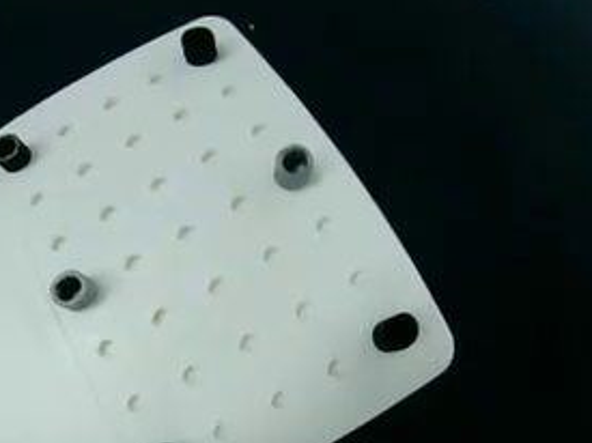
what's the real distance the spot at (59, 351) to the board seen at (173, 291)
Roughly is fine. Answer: It's about 4cm.
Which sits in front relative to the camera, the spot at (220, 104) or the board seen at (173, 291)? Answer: The board seen at (173, 291), it seems.
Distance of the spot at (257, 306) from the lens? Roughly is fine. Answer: Depth: 14cm.
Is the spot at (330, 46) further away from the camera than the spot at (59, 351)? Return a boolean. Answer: True
